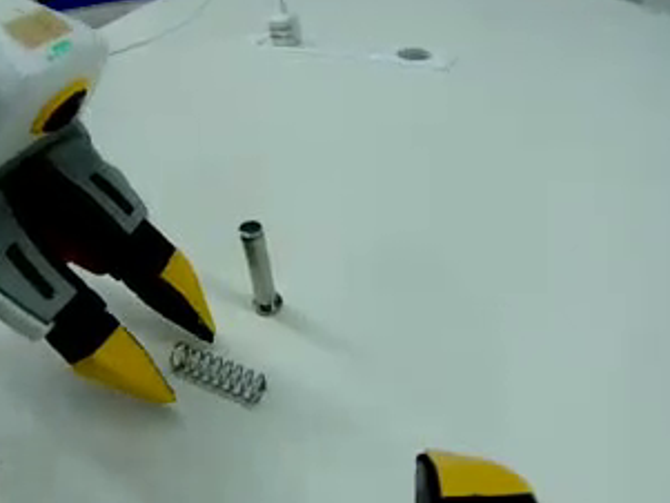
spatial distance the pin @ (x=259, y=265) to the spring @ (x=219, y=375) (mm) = 59
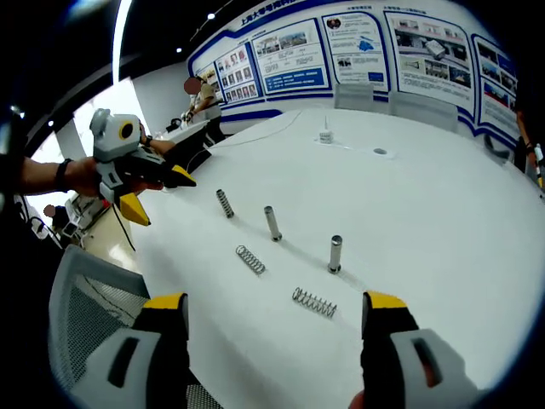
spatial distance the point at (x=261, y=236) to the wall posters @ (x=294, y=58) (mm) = 2572
